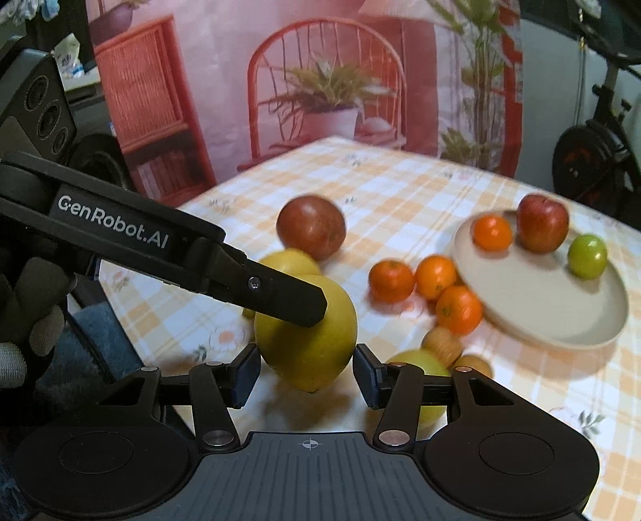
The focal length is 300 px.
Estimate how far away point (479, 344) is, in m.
0.190
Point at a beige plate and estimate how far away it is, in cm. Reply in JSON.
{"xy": [531, 293], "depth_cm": 21.1}
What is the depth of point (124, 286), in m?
0.311
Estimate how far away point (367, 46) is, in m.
0.553
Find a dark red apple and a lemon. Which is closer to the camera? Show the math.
Dark red apple: pixel (310, 225), depth ≈ 25.6 cm
Lemon: pixel (308, 357), depth ≈ 13.9 cm
Comparison: 13.9 < 25.6
Answer: lemon
